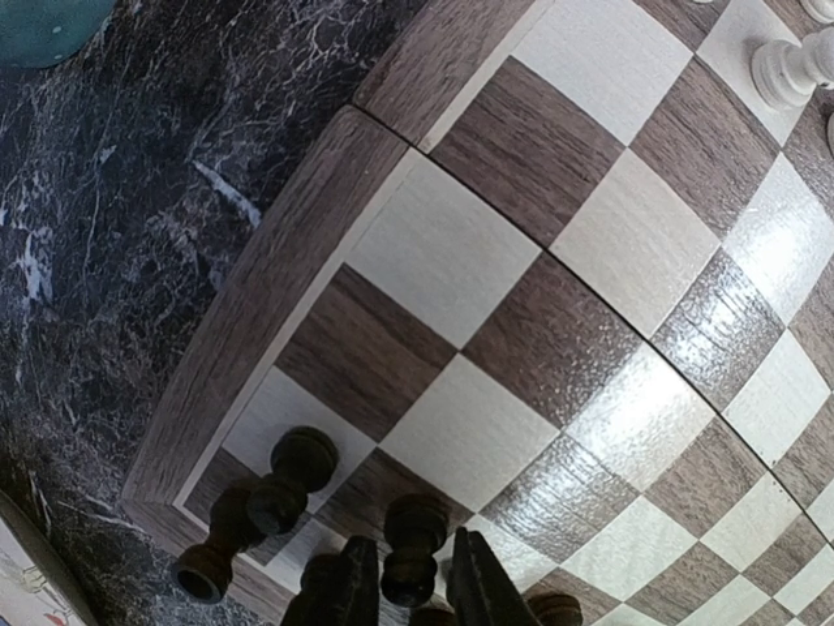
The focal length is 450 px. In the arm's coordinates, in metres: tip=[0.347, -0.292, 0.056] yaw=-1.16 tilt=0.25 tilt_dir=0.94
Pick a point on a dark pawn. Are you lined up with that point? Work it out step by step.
Dark pawn: at (305, 455)
Where the gripper would land: (416, 551)
Error right in the image ≈ -0.025 m
Error up in the image ≈ 0.023 m
Image right, in the arm's axes = (cos(yaw), sin(yaw)) = (cos(-1.16), sin(-1.16)) = (0.399, -0.917)
Image up, in the arm's axes = (-sin(yaw), cos(yaw)) = (0.917, 0.399)
Move = error right × image right + error up × image up = -0.025 × (0.399, -0.917) + 0.023 × (0.917, 0.399) = (0.011, 0.032) m
Target = tip + move = (0.347, -0.292) + (0.011, 0.032) = (0.358, -0.260) m
Distance to move = √(0.011² + 0.032²) = 0.034 m
Lined up (within 0.02 m)? 0.034 ≥ 0.02, so no
